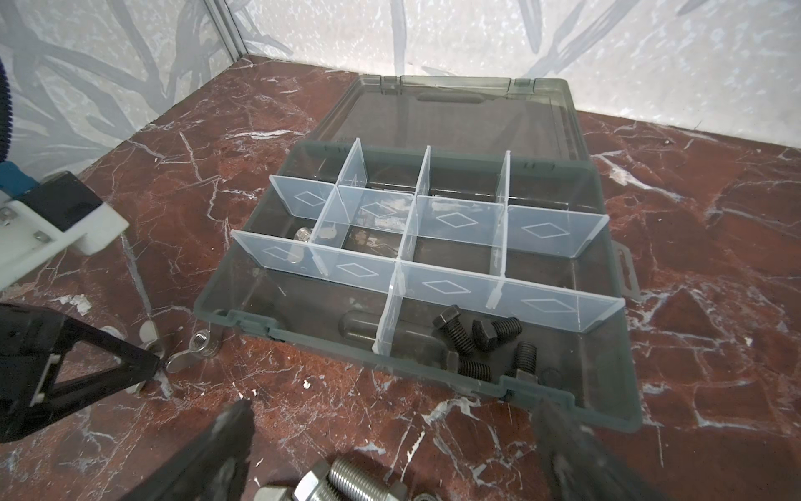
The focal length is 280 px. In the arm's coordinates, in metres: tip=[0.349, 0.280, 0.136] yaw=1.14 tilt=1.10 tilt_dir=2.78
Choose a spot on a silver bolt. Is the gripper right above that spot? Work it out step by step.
Silver bolt: at (351, 481)
Where the gripper would land: (409, 443)
Error right in the image ≈ -0.036 m
Error up in the image ≈ -0.019 m
Image right, in the arm's axes = (cos(yaw), sin(yaw)) = (cos(1.14), sin(1.14)) = (0.418, 0.909)
Image up, in the arm's axes = (-sin(yaw), cos(yaw)) = (-0.909, 0.418)
Move = error right × image right + error up × image up = -0.036 × (0.418, 0.909) + (-0.019) × (-0.909, 0.418) = (0.002, -0.041) m
New position = tip + move = (0.349, 0.280) + (0.002, -0.041) = (0.351, 0.239) m
Distance to move = √(0.002² + (-0.041)²) = 0.041 m
Lined up (within 0.02 m)? 0.041 ≥ 0.02, so no
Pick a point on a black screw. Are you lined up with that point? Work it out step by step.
Black screw: at (446, 322)
Where the gripper would land: (409, 443)
Error right in the image ≈ 0.033 m
Error up in the image ≈ 0.071 m
Image right, in the arm's axes = (cos(yaw), sin(yaw)) = (cos(1.14), sin(1.14)) = (0.418, 0.909)
Image up, in the arm's axes = (-sin(yaw), cos(yaw)) = (-0.909, 0.418)
Move = error right × image right + error up × image up = 0.033 × (0.418, 0.909) + 0.071 × (-0.909, 0.418) = (-0.051, 0.060) m
New position = tip + move = (0.349, 0.280) + (-0.051, 0.060) = (0.298, 0.340) m
Distance to move = √((-0.051)² + 0.060²) = 0.079 m
Lined up (within 0.02 m)? 0.079 ≥ 0.02, so no
